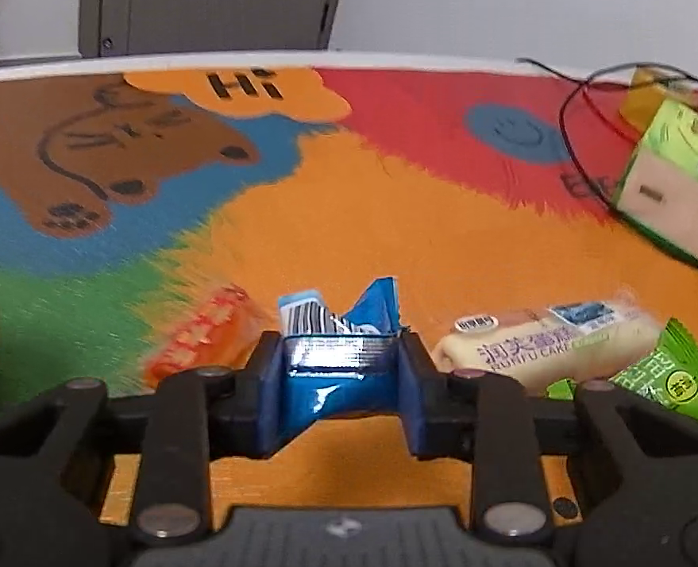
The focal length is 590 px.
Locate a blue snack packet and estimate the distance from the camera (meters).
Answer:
(337, 368), 0.143 meters

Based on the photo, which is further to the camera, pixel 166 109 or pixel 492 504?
pixel 166 109

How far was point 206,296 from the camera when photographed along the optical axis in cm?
26.7

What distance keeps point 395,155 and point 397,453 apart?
222 mm

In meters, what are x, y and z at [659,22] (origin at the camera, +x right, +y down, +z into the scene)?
(0.550, -0.439, 0.859)

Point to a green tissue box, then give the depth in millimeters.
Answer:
(686, 186), 350 millimeters

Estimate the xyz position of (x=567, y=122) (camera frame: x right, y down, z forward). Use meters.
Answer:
(0.198, -0.141, 0.495)

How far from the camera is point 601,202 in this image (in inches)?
16.08

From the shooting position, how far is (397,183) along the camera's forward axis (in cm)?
36.7

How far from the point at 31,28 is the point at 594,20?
1.58m

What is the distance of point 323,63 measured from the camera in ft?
1.54

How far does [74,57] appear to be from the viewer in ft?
5.43

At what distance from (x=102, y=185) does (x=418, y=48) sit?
1.41 meters

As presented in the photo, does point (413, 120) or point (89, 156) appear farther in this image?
point (413, 120)

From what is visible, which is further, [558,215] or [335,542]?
[558,215]

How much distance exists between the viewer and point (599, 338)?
254 mm

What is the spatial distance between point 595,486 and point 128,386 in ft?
0.62

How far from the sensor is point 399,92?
463 millimetres

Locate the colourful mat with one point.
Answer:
(349, 225)

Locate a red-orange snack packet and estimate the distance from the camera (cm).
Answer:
(206,337), 22.1 cm

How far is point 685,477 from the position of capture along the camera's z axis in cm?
6.5
